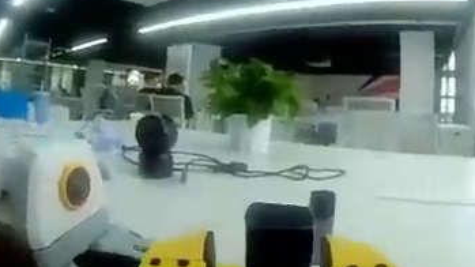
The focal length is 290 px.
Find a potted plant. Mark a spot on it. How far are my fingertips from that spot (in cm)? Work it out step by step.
Where the fingertips would meet: pixel (302, 216), depth ~ 12.8 cm
Potted plant: pixel (252, 91), depth ~ 89.2 cm
Ahead = object depth - fingertip depth = 89.2 - 12.8 = 76.4 cm
Right of the fingertips ~ -9.1 cm
Down from the fingertips ~ -7.6 cm
Straight-line distance = sqrt(ahead**2 + right**2 + down**2) = sqrt(76.4**2 + (-9.1)**2 + (-7.6)**2) = 77.3 cm
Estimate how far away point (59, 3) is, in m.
3.690
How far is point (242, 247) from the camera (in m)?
0.304
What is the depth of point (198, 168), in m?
0.680
